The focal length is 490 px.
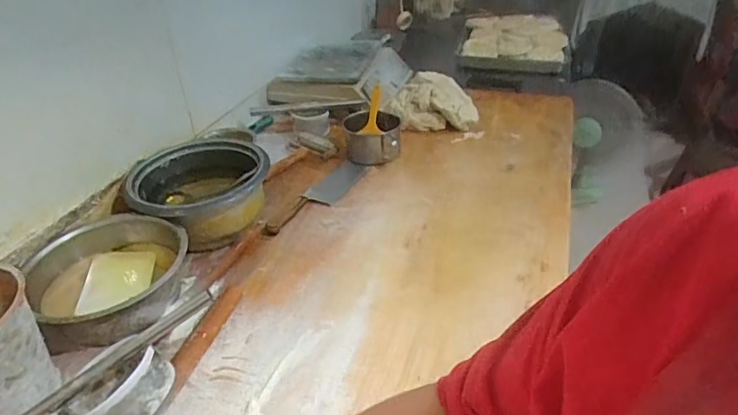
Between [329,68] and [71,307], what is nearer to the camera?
[71,307]

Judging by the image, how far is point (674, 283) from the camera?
220 millimetres

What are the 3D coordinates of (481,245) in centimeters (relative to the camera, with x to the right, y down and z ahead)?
(19.0, 6.4, 83.6)

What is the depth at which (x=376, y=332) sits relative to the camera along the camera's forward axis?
710mm

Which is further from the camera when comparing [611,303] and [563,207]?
[563,207]

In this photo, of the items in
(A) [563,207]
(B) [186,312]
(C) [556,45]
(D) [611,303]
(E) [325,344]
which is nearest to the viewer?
(D) [611,303]

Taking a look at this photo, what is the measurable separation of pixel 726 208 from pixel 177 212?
685 mm

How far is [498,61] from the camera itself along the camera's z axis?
3.516 ft

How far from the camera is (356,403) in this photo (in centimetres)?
63.4

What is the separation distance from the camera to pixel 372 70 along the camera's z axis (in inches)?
39.56

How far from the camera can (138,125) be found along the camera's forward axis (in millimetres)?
983

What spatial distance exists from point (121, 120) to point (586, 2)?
160.1 cm

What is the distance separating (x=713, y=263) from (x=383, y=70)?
88.5cm

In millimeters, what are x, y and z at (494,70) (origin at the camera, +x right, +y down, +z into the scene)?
(277, -301, 1087)

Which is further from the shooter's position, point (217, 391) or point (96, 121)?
point (96, 121)

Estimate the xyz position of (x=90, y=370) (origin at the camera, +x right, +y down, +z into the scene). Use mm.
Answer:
(-317, 186, 563)

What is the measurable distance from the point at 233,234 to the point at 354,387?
0.330 metres

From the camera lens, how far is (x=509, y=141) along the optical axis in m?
1.013

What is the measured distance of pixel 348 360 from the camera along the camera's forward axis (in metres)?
0.676

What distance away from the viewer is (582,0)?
5.742ft

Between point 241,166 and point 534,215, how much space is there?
1.739ft

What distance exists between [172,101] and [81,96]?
171 mm

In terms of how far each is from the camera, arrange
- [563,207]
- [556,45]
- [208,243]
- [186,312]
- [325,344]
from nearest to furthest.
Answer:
[186,312], [325,344], [208,243], [563,207], [556,45]
